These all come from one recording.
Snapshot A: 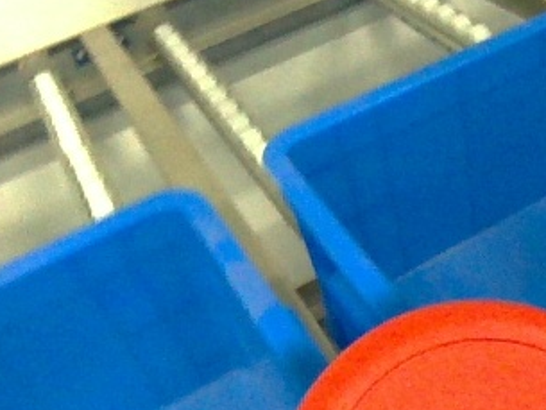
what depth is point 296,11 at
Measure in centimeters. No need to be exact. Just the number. 108
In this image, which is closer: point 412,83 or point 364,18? point 412,83
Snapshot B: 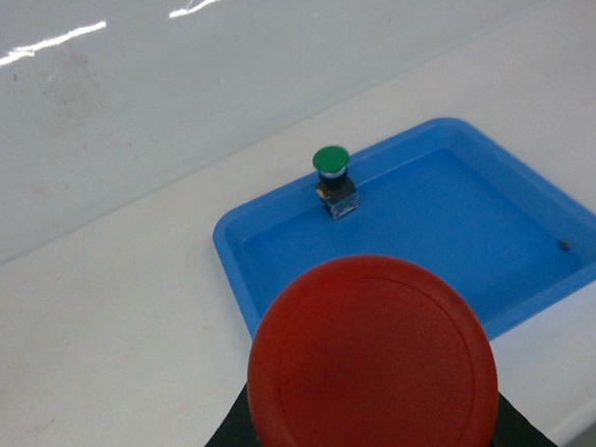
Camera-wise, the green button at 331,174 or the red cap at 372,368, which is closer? red cap
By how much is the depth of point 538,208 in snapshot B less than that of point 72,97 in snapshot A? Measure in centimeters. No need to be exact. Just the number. 59
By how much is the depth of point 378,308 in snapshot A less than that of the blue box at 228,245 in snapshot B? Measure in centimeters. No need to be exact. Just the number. 11
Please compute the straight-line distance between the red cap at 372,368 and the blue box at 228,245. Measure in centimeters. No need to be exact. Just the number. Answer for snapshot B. 39
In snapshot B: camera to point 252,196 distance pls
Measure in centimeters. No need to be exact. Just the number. 53
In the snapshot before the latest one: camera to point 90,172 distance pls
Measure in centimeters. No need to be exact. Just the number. 82
